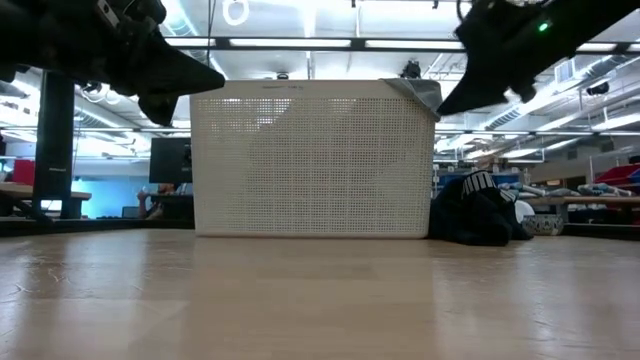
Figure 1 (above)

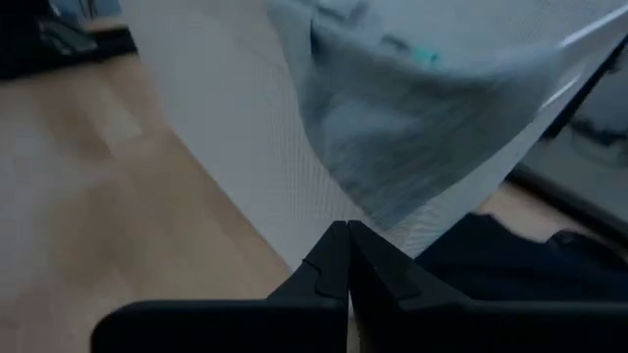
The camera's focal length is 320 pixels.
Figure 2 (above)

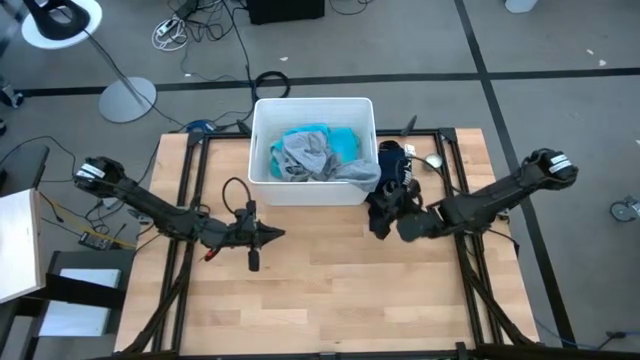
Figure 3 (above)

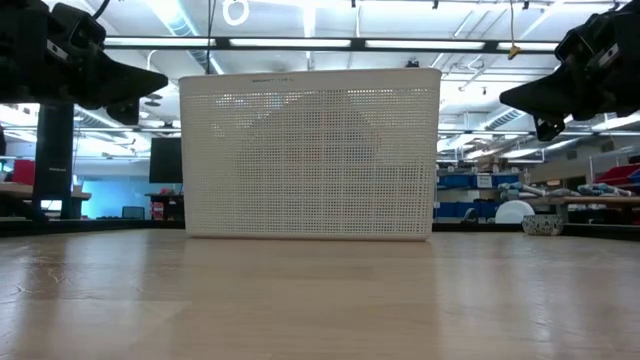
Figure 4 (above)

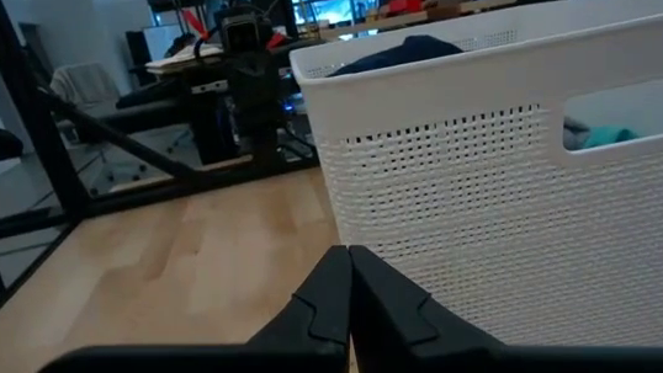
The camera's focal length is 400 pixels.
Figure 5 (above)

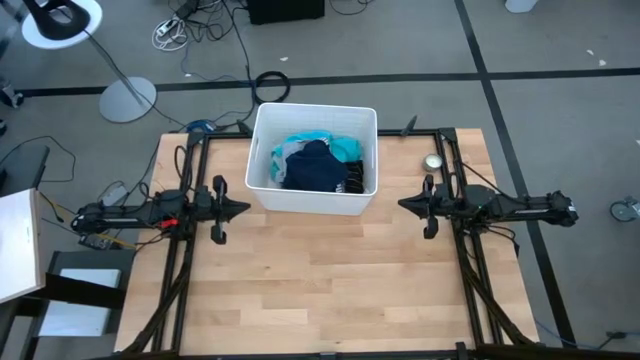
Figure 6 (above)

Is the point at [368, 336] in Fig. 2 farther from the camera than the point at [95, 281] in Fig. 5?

No

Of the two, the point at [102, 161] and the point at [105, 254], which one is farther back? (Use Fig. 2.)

The point at [102, 161]

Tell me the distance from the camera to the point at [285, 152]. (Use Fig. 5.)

747 millimetres

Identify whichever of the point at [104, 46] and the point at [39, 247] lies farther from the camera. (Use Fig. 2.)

The point at [104, 46]

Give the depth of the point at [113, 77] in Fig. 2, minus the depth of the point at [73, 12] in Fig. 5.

-2709 millimetres

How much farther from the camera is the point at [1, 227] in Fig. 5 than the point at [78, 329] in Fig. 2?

380 millimetres

